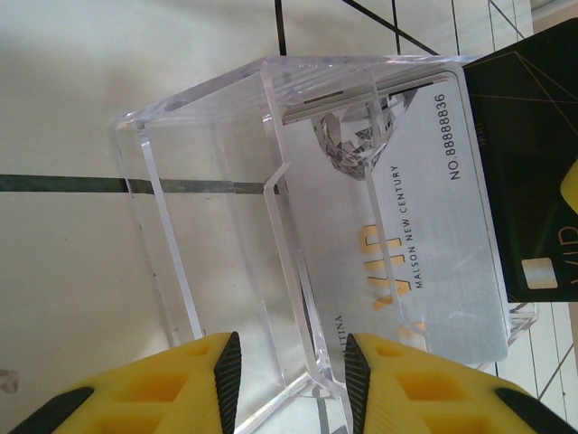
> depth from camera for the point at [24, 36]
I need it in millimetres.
Its depth is about 86 mm.
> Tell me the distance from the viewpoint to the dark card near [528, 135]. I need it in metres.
0.105 m or so.
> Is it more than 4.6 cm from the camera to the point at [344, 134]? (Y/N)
Y
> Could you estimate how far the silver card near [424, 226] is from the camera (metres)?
Maybe 0.107 m.
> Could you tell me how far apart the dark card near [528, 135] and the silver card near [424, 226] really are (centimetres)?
4.1 cm
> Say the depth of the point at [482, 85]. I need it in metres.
Depth: 0.110 m.
